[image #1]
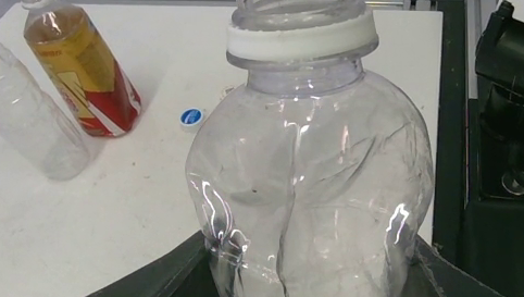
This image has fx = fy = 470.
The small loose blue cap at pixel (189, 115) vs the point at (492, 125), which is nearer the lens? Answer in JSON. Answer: {"answer": "point at (492, 125)"}
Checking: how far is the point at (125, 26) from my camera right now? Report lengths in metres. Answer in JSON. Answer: {"answer_m": 0.756}
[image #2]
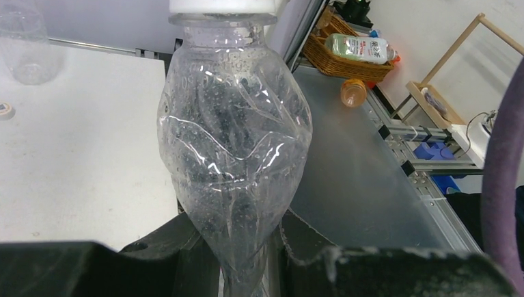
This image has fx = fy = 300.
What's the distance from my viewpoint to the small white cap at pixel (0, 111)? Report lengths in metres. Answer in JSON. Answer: {"answer_m": 0.434}
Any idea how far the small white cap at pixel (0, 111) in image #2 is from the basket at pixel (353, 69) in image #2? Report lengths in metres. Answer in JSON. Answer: {"answer_m": 0.820}
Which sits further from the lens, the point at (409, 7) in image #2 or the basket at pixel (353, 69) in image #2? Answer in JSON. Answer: {"answer": "point at (409, 7) in image #2"}
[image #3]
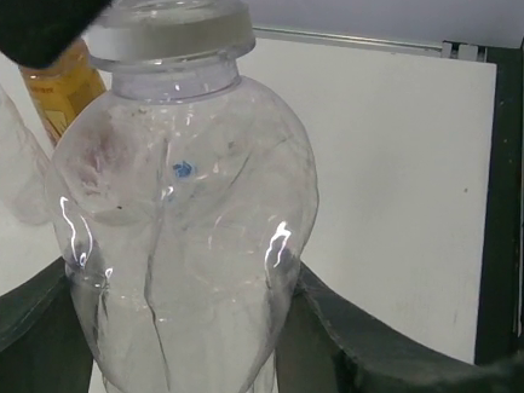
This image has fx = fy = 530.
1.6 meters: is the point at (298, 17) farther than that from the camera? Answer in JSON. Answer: {"answer": false}
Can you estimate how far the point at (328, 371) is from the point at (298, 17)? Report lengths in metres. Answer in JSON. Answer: {"answer_m": 0.708}
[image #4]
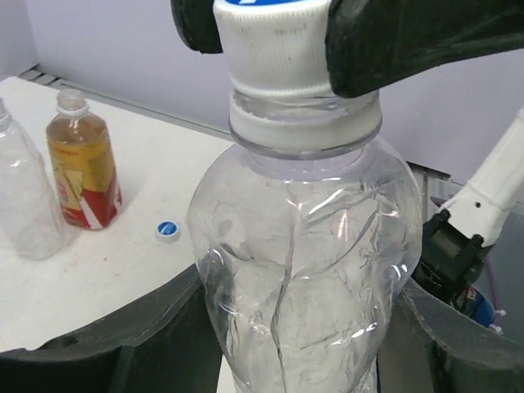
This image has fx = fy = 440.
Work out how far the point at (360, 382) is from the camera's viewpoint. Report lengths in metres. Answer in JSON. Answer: {"answer_m": 0.106}
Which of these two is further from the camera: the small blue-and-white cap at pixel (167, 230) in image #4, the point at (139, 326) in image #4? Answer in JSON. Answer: {"answer": "small blue-and-white cap at pixel (167, 230) in image #4"}
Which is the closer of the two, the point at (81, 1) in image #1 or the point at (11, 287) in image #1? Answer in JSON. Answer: {"answer": "point at (11, 287) in image #1"}
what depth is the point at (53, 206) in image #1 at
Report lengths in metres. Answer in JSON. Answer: {"answer_m": 0.544}
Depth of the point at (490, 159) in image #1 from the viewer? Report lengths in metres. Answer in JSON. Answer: {"answer_m": 0.462}
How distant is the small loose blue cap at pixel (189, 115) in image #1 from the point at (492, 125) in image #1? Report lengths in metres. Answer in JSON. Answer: {"answer_m": 0.343}
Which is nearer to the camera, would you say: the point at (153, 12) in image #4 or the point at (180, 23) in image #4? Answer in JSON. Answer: {"answer": "point at (180, 23) in image #4"}
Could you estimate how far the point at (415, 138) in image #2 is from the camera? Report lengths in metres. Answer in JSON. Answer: {"answer_m": 0.812}
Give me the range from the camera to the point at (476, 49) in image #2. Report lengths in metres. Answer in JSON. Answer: {"answer_m": 1.949}
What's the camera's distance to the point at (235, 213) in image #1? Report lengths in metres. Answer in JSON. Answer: {"answer_m": 0.100}
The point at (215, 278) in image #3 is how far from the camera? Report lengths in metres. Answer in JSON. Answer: {"answer_m": 0.100}
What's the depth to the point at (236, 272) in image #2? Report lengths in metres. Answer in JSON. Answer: {"answer_m": 0.086}
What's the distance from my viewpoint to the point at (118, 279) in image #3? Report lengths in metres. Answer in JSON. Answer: {"answer_m": 0.100}
